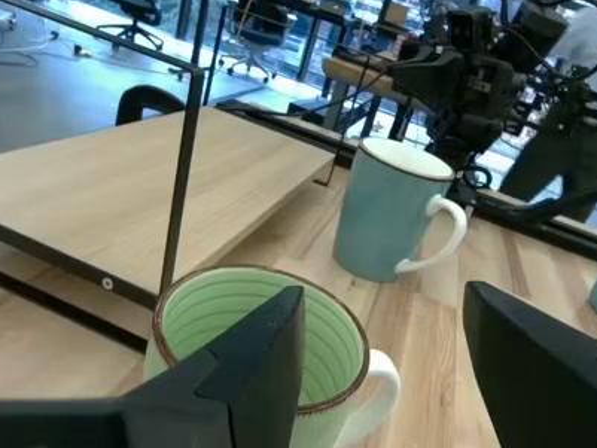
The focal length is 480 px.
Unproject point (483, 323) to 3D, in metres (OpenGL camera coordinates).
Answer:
(0.036, -0.020, -0.092)

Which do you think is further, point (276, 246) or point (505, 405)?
point (276, 246)

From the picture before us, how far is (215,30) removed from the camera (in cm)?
420.4

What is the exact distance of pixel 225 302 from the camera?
22.5 centimetres

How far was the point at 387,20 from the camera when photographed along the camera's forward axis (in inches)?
131.08

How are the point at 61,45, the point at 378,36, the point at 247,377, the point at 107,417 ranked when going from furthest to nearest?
the point at 61,45, the point at 378,36, the point at 247,377, the point at 107,417

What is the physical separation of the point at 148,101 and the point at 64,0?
4779 millimetres

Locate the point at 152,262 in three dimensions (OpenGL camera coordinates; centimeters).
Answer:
(-9.3, -2.5, -31.9)

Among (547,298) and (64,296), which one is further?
(547,298)

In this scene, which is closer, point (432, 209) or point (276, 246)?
point (432, 209)

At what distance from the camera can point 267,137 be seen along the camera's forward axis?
63.2 cm

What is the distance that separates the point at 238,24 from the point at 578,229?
3.67 metres

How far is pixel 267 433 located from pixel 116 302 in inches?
11.58

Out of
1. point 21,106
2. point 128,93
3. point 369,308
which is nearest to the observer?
point 369,308

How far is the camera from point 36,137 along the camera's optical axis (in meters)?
2.44

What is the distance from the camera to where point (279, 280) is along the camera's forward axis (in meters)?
0.23

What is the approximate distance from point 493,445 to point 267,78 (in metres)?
4.20

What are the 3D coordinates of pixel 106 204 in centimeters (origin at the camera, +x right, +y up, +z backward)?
(-14.1, 1.4, -36.8)

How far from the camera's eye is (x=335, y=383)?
0.708ft

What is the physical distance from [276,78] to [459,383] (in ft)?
13.58

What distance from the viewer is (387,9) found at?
3.33m

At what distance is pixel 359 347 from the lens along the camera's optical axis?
0.20 m

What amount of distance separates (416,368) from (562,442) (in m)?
0.32
